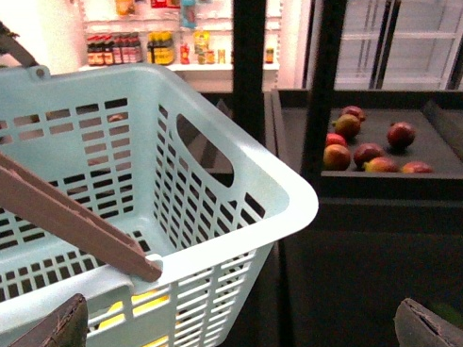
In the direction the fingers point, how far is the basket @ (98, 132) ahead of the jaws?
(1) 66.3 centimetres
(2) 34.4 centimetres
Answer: 2
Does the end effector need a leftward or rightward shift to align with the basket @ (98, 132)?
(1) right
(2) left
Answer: 2
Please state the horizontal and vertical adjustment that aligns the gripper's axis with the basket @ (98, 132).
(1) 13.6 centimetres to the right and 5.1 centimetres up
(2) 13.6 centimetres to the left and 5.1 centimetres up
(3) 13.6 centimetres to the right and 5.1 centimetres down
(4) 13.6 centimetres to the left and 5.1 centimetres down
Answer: 4
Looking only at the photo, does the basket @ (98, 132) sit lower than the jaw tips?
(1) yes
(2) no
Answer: 2
